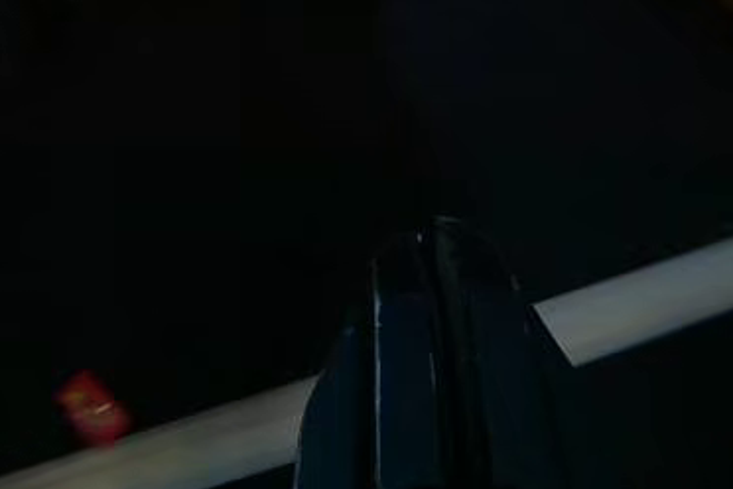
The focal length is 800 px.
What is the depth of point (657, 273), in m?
0.75
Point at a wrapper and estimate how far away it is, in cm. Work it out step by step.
Location: (91, 407)
Edges: (71, 378), (113, 440)
Size in the image = sqrt((113 - 71)^2 + (440 - 378)^2) = 75 px
True size: about 7.3 cm
Depth = focal length * true size / size in the image = 800 * 7.3 / 75 = 77.9 cm
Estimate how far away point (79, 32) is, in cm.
96.7
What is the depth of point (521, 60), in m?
0.87
